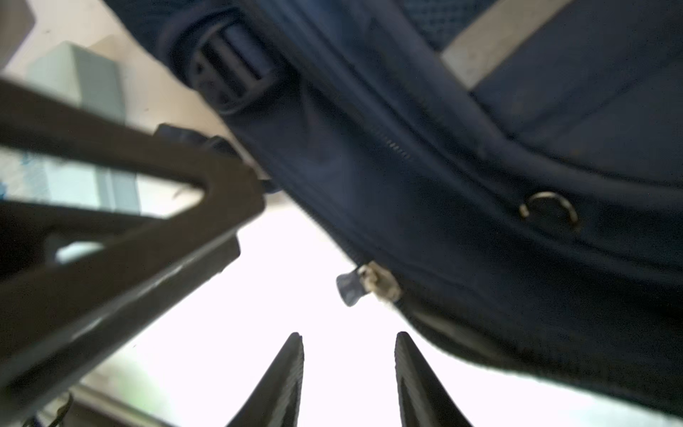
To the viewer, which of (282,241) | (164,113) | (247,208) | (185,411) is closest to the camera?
(247,208)

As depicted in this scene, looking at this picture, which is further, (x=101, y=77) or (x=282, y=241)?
(x=101, y=77)

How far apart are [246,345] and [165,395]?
0.360 feet

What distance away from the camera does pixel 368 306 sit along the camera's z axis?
137mm

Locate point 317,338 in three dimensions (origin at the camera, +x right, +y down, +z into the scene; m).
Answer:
(-0.018, 0.076, 0.150)

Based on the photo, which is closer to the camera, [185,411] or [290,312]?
[290,312]

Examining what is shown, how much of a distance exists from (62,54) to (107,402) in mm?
286

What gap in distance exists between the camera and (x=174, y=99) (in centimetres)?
16.9

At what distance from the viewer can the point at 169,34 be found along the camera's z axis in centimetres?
10.2

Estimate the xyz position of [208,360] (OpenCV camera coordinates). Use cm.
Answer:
(-10.6, 10.9, 18.3)

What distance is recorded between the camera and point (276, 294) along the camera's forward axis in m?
0.157

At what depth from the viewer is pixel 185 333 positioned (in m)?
0.188

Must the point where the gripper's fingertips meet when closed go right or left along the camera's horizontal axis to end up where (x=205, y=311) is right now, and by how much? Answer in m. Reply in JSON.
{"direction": "left", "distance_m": 0.105}

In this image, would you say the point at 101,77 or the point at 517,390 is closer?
the point at 517,390

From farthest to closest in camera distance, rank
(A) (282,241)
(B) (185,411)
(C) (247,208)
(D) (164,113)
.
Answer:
1. (B) (185,411)
2. (D) (164,113)
3. (A) (282,241)
4. (C) (247,208)

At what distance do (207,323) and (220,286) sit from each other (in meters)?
0.032

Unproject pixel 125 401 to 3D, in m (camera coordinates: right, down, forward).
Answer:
(-0.209, 0.170, 0.225)

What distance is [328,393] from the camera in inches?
5.96

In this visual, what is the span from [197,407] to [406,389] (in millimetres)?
216

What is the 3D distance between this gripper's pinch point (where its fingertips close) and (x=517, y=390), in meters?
0.093

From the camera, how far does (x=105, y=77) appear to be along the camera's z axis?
180 mm

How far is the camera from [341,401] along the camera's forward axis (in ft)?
0.487

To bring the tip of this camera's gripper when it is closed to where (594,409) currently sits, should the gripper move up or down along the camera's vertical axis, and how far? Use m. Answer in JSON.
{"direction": "down", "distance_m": 0.034}

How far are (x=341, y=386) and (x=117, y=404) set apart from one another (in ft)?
0.794

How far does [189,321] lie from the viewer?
186mm

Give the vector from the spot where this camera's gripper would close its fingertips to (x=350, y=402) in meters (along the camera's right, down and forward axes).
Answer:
(0.003, 0.061, 0.052)
